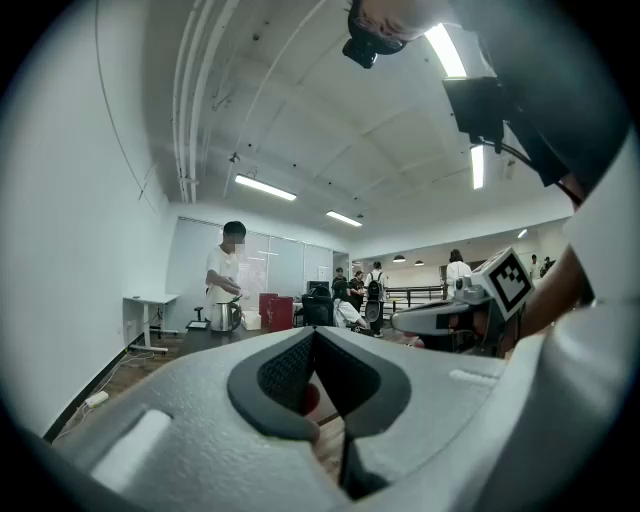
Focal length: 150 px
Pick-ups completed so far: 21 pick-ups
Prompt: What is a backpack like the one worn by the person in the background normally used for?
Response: It is used for carrying belongings on your back.

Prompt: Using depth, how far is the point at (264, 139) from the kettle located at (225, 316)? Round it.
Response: 316 cm

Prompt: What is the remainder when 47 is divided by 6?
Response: The remainder is 5.

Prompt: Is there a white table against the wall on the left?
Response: Yes, there is.

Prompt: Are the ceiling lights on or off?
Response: They are on.

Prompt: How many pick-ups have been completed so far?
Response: So far, 21 pick-ups have been completed.

